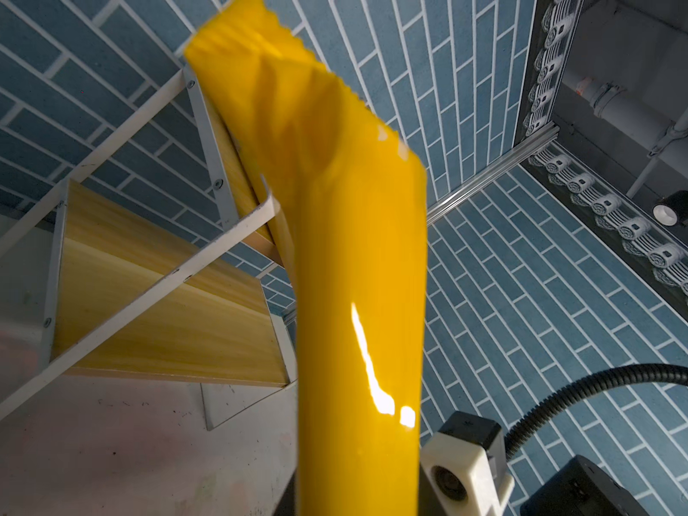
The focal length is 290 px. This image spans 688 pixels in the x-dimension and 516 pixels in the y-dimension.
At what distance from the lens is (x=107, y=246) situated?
310 millimetres

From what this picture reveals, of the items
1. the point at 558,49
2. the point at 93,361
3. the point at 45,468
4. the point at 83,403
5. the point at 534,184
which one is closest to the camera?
the point at 93,361

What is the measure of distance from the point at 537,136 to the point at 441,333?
0.574 meters

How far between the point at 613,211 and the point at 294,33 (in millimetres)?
776

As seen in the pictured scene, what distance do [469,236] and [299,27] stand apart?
61.6 cm

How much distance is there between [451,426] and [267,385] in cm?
31.6

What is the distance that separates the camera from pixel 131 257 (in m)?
0.328

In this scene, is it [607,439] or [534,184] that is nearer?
[607,439]

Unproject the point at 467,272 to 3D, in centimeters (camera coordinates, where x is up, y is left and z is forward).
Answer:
(-4.3, -33.9, 77.9)

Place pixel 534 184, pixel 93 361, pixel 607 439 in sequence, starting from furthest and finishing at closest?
pixel 534 184, pixel 607 439, pixel 93 361

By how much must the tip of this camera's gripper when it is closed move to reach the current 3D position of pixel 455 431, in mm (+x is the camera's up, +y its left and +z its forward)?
(-30, -58, 60)

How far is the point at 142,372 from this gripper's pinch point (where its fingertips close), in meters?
0.255

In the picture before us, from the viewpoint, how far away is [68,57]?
36.0cm

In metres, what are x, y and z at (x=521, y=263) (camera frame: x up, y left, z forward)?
(-0.017, -0.458, 0.726)

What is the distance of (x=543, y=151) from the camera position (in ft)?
2.636

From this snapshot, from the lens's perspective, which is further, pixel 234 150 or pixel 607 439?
pixel 607 439

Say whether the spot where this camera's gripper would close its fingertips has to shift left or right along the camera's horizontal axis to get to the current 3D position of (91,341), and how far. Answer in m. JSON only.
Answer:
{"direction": "left", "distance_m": 0.176}

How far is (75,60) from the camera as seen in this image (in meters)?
0.364

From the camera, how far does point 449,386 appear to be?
0.699 metres

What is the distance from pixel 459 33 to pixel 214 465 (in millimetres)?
780

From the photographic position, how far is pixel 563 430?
573mm

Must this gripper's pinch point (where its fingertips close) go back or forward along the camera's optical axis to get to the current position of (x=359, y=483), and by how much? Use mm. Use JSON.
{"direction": "back", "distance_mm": 24}

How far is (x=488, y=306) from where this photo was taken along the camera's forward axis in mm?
724

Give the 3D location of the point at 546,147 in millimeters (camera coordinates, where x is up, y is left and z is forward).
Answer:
(283, -564, 803)

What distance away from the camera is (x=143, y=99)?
16.29 inches

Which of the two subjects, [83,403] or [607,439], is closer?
[83,403]

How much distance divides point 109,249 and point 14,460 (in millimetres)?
208
